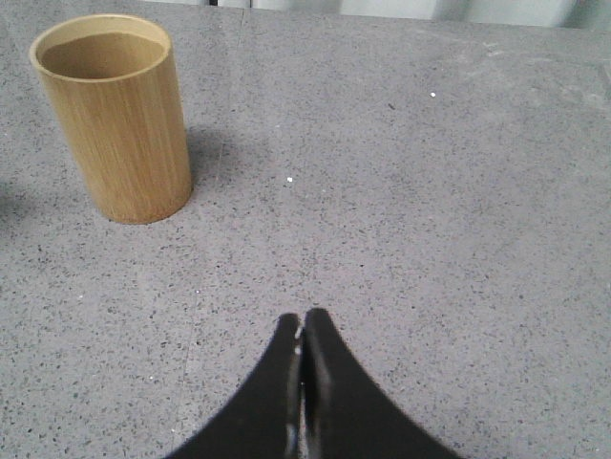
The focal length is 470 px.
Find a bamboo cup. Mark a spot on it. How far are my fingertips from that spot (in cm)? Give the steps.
Where the fingertips would meet: pixel (314, 347), depth ≈ 11.7 cm
Bamboo cup: pixel (105, 66), depth ≈ 33.1 cm
Forward = object depth - fingertip depth = 33.1 - 11.7 = 21.4 cm
Right of the fingertips ≈ -14.0 cm
Down from the fingertips ≈ -13.8 cm
Distance = √(forward² + right² + down²) = √(21.4² + (-14.0)² + (-13.8)²) = 29.1 cm
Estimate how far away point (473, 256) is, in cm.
36.7
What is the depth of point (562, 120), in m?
0.49
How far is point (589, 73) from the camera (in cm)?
55.5
